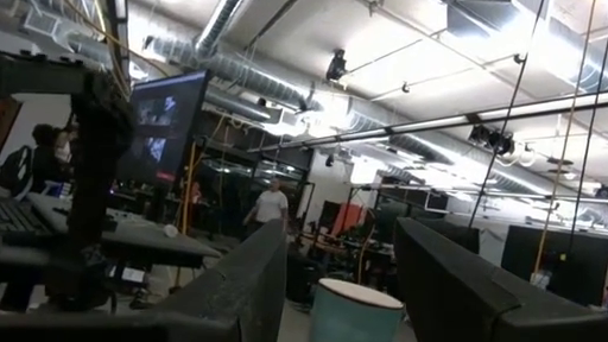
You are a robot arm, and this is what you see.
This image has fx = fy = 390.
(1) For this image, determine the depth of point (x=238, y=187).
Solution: 516 cm
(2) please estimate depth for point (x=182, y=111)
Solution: 113 cm
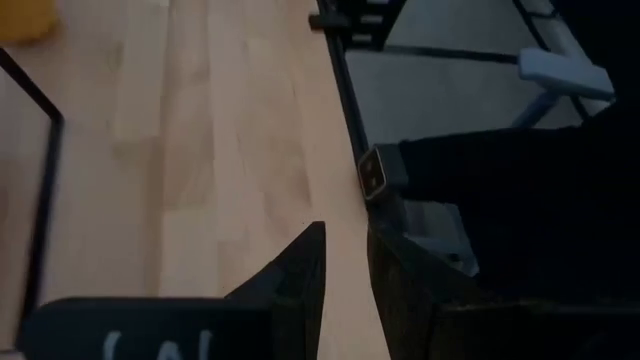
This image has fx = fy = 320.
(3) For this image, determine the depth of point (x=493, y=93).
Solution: 164 cm
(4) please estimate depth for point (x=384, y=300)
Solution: 9 cm
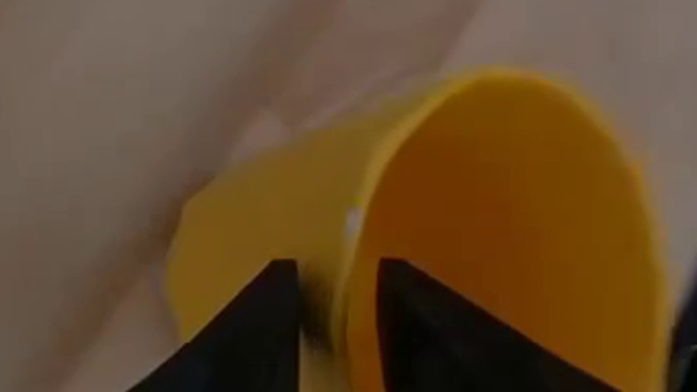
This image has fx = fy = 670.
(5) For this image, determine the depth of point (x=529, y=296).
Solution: 17 cm
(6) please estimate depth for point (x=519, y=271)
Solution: 17 cm
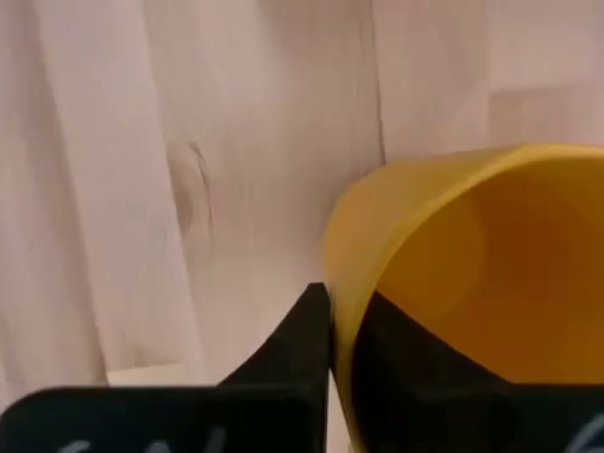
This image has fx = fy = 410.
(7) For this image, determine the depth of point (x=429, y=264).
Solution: 17 cm
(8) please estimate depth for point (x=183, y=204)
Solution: 17 cm
